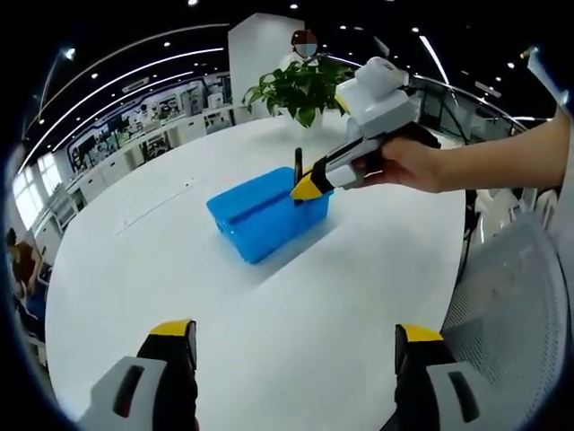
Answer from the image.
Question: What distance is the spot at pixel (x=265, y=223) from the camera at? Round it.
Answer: About 31 centimeters.

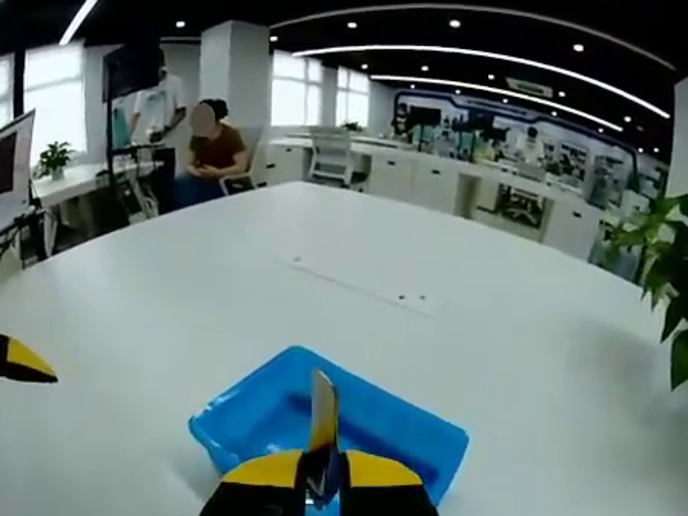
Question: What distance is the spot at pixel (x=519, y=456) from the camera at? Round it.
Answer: About 23 centimeters.

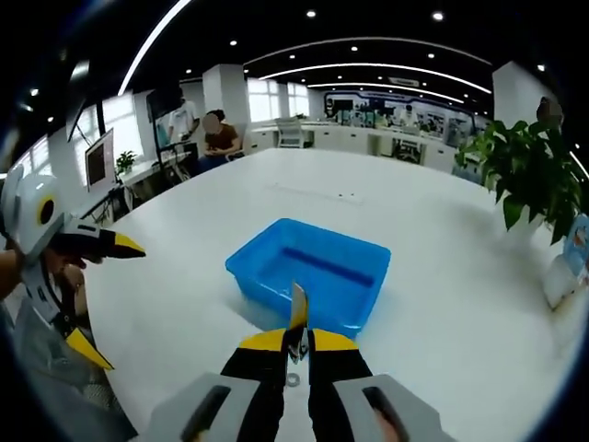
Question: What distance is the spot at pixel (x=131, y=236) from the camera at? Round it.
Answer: About 39 centimeters.

